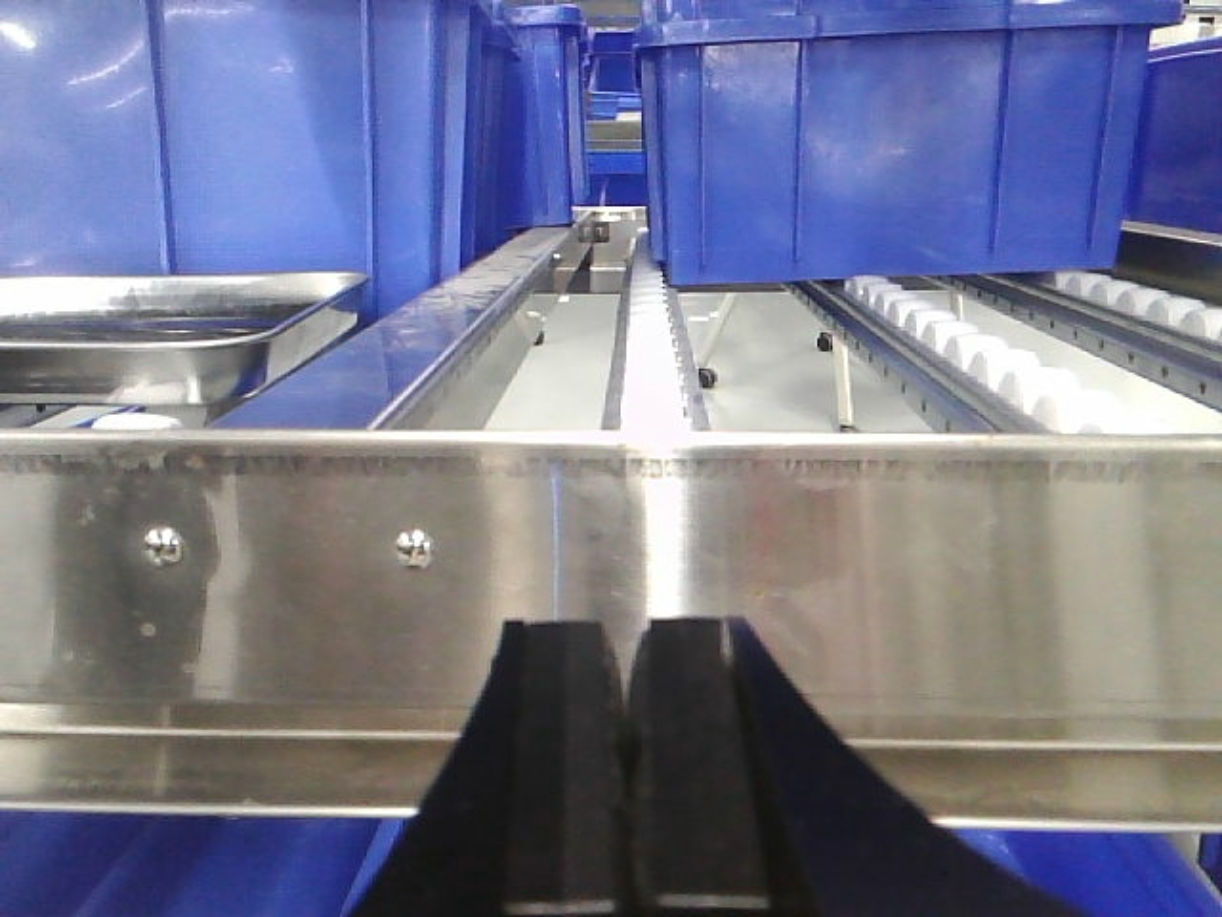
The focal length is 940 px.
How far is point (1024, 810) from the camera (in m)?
0.231
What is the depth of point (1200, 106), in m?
0.694
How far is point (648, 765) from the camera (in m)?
0.086
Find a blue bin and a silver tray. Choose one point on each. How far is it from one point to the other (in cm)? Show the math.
Blue bin: pixel (833, 138), depth ≈ 64.6 cm
Silver tray: pixel (138, 354), depth ≈ 32.2 cm
Difference across the image ≈ 35.5 cm
Depth difference = 64.6 - 32.2 = 32.4 cm
Total distance = √(difference across the image² + depth difference²) = √(35.5² + 32.4²) = 48.1 cm
